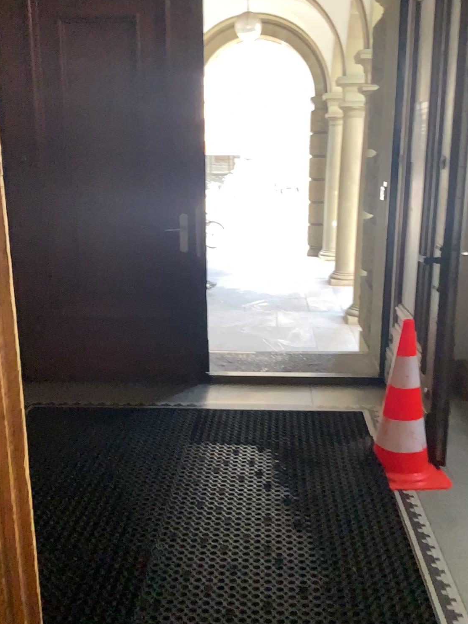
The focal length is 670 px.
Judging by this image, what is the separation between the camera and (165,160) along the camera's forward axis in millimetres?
4176

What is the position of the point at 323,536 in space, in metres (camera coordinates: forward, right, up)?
(2.63, 0.35, -0.89)

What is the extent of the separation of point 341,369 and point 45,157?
236 cm

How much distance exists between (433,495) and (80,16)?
10.9 ft

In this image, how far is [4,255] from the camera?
1.09 metres

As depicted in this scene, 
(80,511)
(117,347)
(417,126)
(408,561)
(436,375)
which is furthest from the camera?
(117,347)

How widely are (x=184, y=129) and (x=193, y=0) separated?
73 cm

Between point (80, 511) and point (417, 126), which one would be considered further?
point (417, 126)

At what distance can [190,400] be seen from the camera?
414 cm

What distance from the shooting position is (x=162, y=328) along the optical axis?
4.42 m

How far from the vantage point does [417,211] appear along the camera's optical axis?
3.67 m

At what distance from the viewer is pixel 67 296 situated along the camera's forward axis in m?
4.45

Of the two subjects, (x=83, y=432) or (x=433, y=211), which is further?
(x=83, y=432)

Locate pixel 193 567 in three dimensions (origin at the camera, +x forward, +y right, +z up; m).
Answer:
(2.44, -0.15, -0.94)

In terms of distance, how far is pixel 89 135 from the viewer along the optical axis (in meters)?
4.20

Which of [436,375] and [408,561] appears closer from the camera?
[408,561]

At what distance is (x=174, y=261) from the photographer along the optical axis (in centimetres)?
433

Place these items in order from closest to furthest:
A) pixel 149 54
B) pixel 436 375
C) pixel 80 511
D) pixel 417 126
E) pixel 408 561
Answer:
pixel 408 561
pixel 80 511
pixel 436 375
pixel 417 126
pixel 149 54

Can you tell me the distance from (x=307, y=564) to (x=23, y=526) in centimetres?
149

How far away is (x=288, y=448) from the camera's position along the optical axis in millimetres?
3467

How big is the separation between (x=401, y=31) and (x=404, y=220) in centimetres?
101

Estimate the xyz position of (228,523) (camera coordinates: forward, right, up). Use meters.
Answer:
(2.74, -0.02, -0.87)

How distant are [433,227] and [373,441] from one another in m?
1.08
